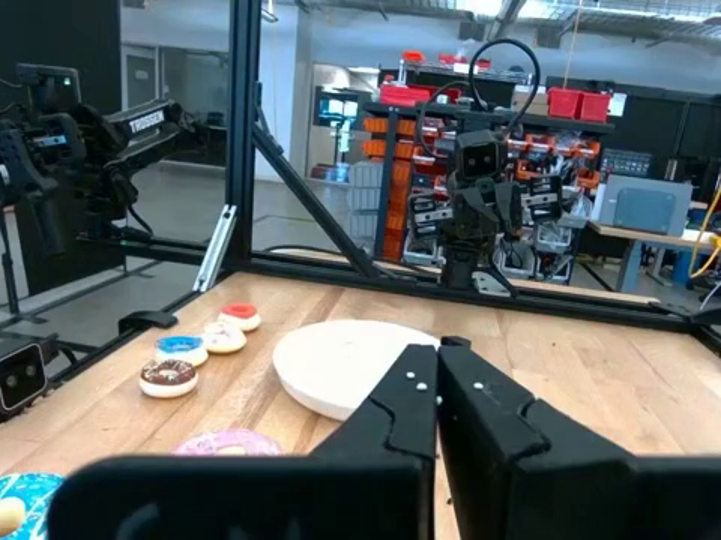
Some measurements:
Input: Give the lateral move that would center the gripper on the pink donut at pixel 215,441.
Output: 131 mm to the left
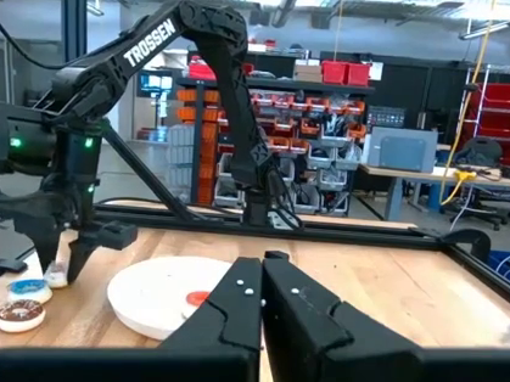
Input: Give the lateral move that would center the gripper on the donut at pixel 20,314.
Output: 230 mm to the left
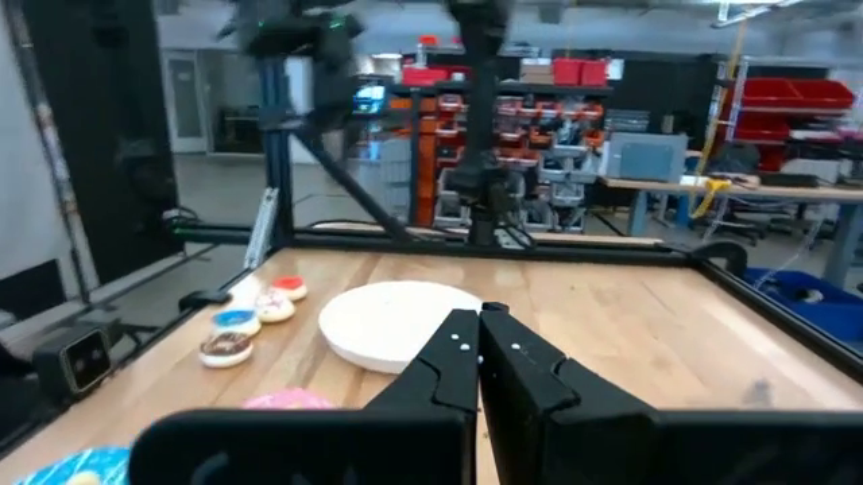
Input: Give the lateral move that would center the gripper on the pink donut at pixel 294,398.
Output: 121 mm to the left
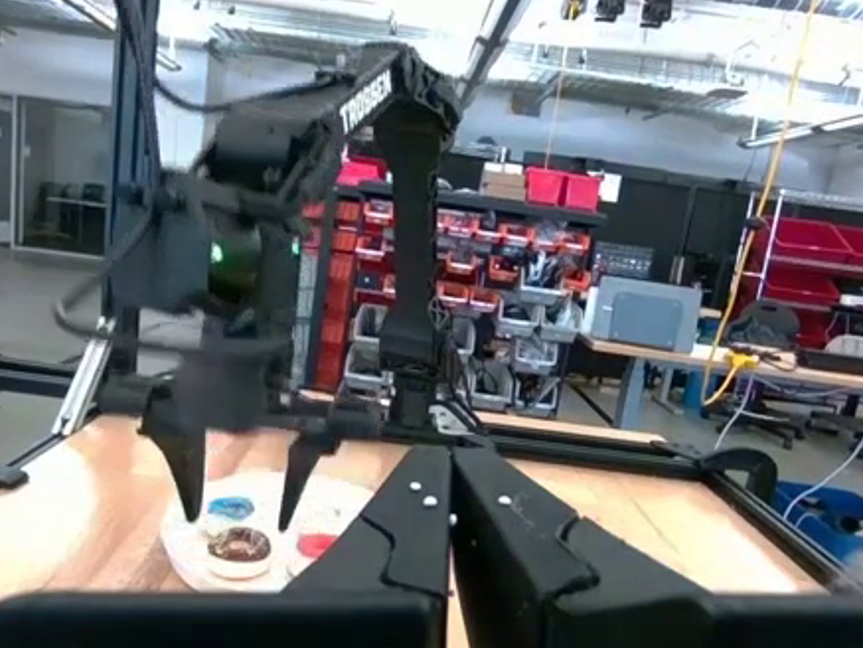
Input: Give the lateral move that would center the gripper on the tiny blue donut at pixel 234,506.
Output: 133 mm to the left
